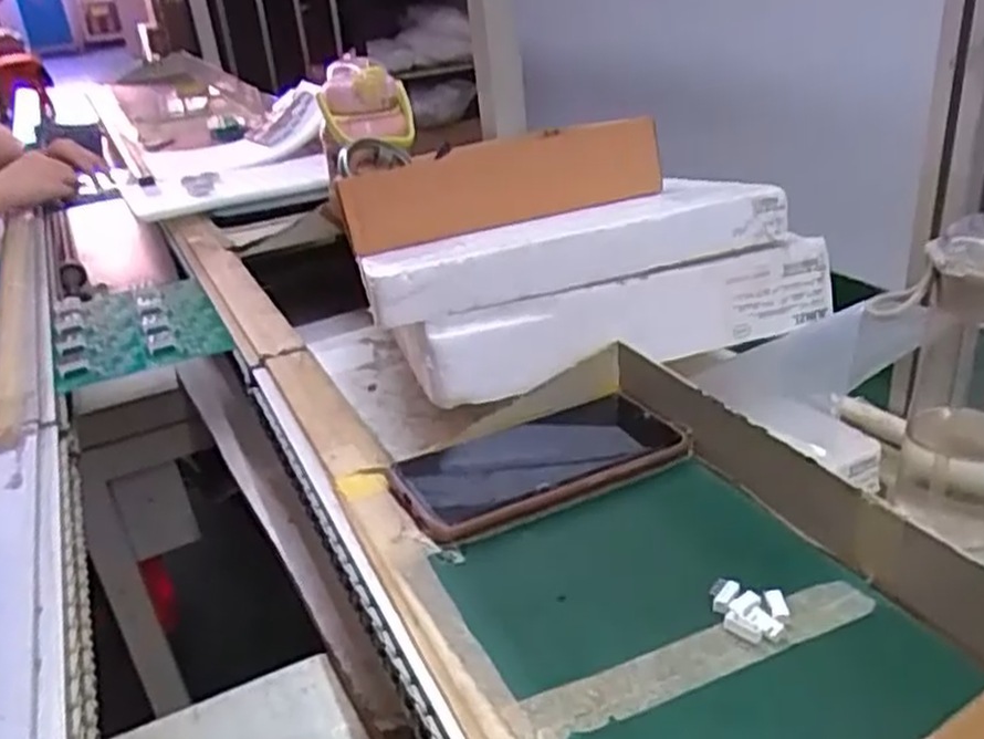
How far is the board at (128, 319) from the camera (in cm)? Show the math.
Edge pixels: (53, 359), (220, 317)
Actual span ≈ 16.0 cm
Apparent span = √((220 − 53)² + (359 − 317)²) = 172 px
Focal length ≈ 850 px
Distance = focal length × actual span / apparent span = 850 × 16.0 / 172 = 79.1 cm
